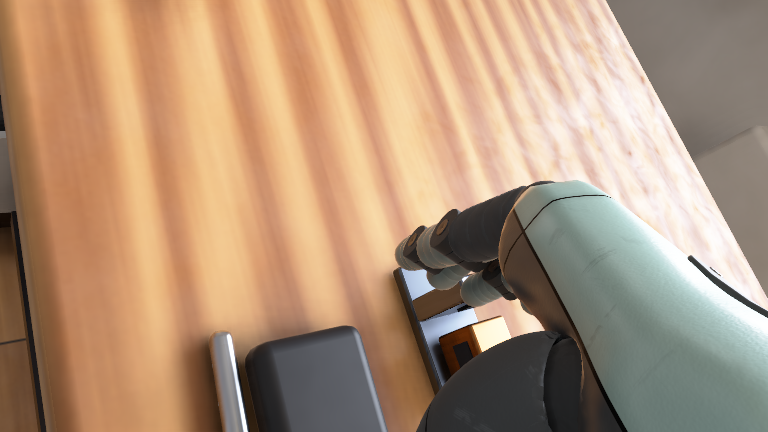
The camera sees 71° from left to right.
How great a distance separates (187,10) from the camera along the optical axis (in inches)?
13.07

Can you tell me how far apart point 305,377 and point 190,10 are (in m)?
0.235

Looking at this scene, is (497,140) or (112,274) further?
(497,140)

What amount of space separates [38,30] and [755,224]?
6.567ft

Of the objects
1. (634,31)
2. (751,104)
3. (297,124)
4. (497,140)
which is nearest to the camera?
(297,124)

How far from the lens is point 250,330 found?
0.268 meters

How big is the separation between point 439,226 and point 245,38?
0.229 meters

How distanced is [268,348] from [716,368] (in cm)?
20.3

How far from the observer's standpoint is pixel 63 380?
0.714 ft

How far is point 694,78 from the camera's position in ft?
7.094

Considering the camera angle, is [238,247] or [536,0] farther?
[536,0]

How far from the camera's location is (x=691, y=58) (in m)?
2.165

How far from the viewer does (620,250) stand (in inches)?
4.01

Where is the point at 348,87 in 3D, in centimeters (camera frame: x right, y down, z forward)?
(-2.5, -9.2, 38.4)

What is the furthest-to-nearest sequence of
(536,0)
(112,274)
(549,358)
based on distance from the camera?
(536,0) → (112,274) → (549,358)

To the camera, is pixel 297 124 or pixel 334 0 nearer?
pixel 297 124

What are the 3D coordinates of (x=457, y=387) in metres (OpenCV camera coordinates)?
(0.014, 0.033, 0.104)

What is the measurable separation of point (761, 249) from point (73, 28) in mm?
1997

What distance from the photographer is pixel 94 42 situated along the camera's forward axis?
11.33 inches

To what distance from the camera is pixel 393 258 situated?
1.114 feet

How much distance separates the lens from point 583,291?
98mm

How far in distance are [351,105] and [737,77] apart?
220.5 cm

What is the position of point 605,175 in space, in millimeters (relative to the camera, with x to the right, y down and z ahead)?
(222, -41, 539)
